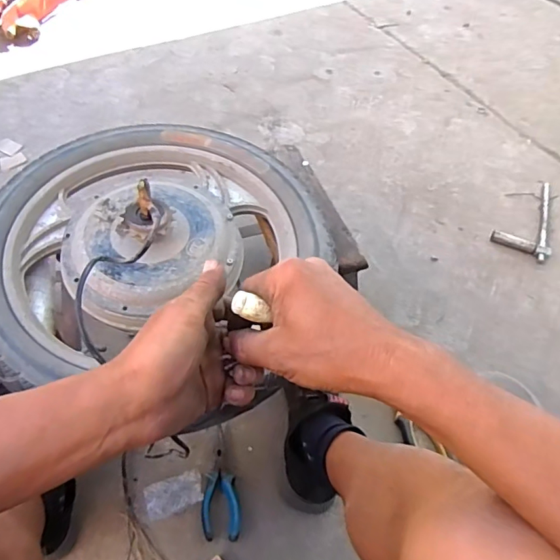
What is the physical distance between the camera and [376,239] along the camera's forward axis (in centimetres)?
102.3

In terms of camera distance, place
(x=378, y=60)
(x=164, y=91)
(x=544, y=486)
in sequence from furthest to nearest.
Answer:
(x=378, y=60) > (x=164, y=91) > (x=544, y=486)

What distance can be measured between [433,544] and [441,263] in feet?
2.512

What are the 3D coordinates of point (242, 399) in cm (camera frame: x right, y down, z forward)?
(-2.9, 8.4, 34.4)

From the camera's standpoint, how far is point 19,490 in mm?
254

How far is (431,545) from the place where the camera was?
0.310m

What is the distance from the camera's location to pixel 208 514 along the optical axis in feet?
2.213

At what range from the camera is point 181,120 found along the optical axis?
3.746 ft

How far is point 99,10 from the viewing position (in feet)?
4.664

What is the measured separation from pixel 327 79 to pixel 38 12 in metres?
0.875

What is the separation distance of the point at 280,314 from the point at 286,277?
0.98 inches

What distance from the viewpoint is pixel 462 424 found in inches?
11.14

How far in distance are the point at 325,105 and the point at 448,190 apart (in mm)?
379

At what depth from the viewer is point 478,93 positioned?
1.323 metres

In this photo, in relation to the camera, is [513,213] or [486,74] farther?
[486,74]

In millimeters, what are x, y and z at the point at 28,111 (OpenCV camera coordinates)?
(-642, -432, 1099)

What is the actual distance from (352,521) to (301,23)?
4.598 ft

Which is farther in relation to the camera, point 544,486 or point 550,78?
point 550,78

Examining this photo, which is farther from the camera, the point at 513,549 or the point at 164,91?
the point at 164,91

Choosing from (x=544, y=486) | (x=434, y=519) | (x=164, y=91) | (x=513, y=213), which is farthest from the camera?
(x=164, y=91)

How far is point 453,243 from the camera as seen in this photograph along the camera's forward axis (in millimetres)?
1044

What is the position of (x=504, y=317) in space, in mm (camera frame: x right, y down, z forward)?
(399, 65, 955)

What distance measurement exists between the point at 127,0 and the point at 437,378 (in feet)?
5.417
